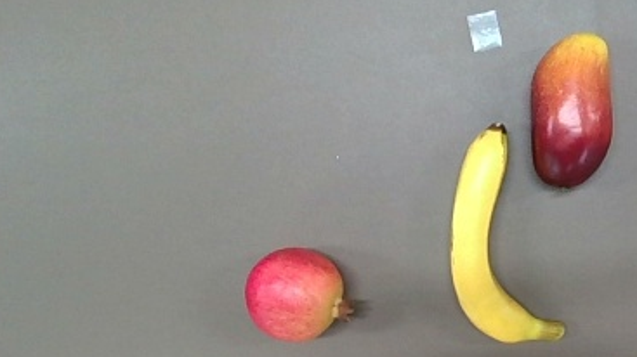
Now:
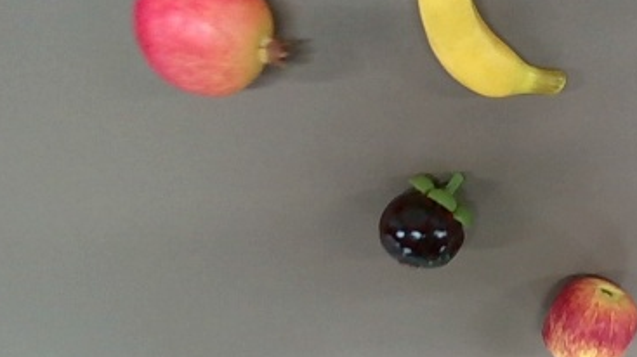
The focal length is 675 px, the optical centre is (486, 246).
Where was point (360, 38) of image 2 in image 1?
[407, 299]
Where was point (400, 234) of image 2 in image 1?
out of view
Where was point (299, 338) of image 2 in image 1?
out of view
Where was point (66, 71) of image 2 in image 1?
[184, 323]
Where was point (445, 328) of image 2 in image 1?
out of view
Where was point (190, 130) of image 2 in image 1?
out of view
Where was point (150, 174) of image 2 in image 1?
out of view
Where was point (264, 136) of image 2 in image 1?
out of view
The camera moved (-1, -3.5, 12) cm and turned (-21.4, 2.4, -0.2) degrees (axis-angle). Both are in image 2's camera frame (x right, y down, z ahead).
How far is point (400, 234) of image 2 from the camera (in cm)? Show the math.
Match in image 1: out of view, so can't triangulate
Depth by eye ≈ 46.8 cm
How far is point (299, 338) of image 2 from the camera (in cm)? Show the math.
Match in image 1: out of view, so can't triangulate
Depth by eye ≈ 57.9 cm
